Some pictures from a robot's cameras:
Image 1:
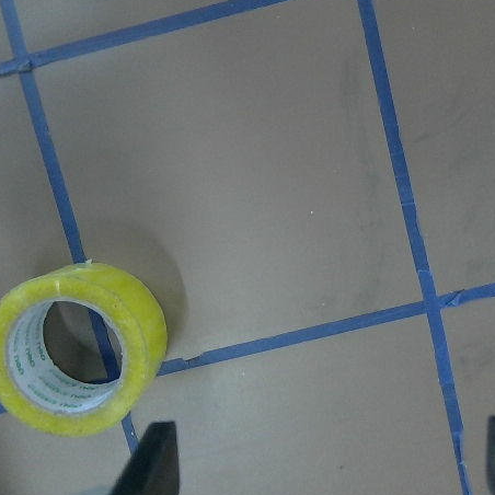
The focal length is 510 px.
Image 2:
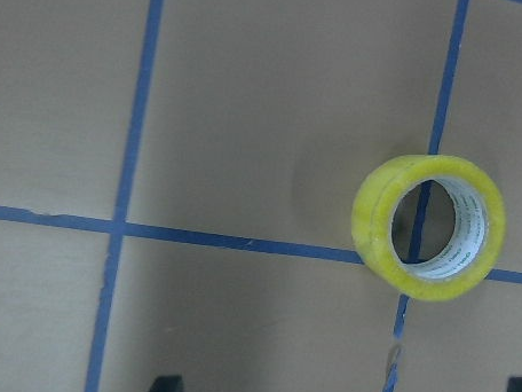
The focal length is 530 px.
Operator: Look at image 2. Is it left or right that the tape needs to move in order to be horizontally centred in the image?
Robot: left
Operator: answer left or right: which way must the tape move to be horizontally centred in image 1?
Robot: right
